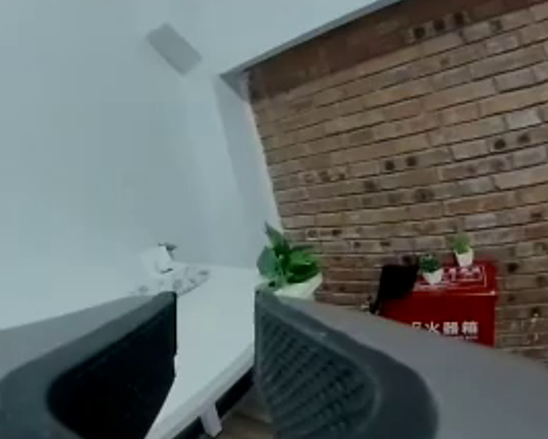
(1) Is the spot at pixel (x=493, y=50) in front of the spot at pixel (x=497, y=234), as seen from the camera?
A: Yes
B: No
Solution: A
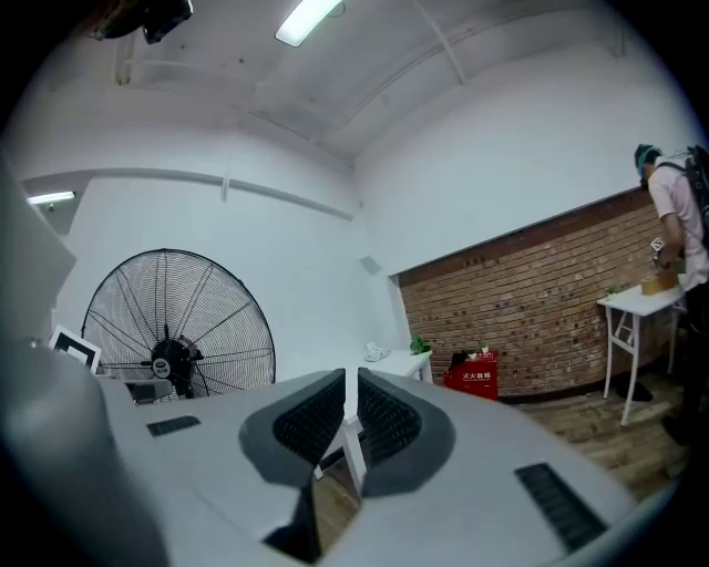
(2) Is the spot at pixel (x=435, y=269) in front of the spot at pixel (x=374, y=145), as seen from the camera?
A: No
B: Yes
Solution: B
